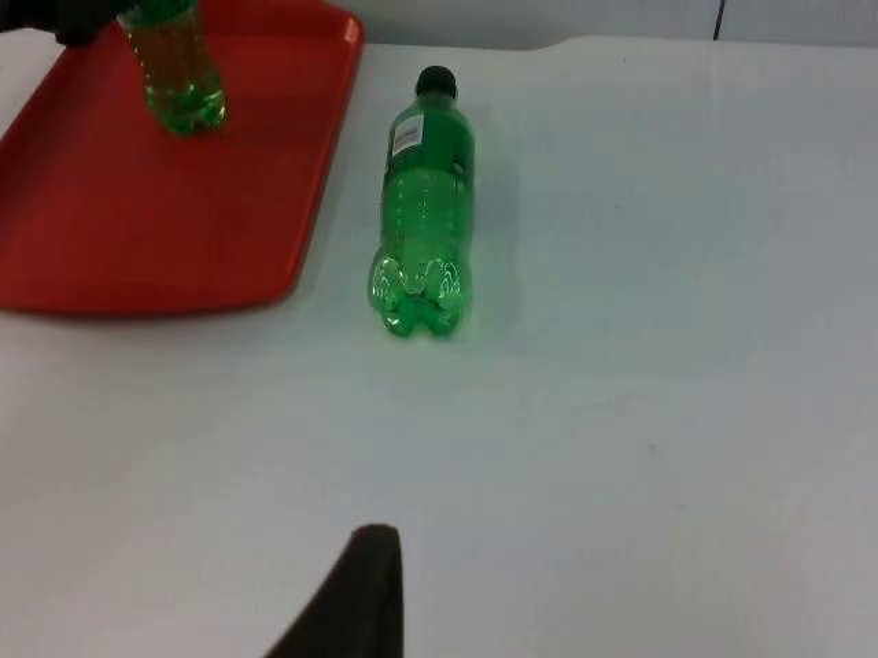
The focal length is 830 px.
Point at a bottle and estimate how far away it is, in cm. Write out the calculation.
Pixel: (419, 280)
Edge pixels: (381, 200), (470, 203)
Size in the image = √((470 − 381)² + (203 − 200)²) = 89 px
True size ≈ 5.6 cm
Depth = focal length × true size / size in the image = 830 × 5.6 / 89 = 52.2 cm
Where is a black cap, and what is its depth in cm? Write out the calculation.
Pixel: (436, 78)
Edge pixels: (419, 80), (456, 82)
Size in the image = √((456 − 419)² + (82 − 80)²) = 37 px
True size ≈ 2.7 cm
Depth = focal length × true size / size in the image = 830 × 2.7 / 37 = 60.6 cm
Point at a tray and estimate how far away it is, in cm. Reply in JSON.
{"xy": [129, 218], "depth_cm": 59.5}
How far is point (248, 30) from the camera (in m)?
0.74
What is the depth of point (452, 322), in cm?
49.9
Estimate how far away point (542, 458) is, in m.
0.45
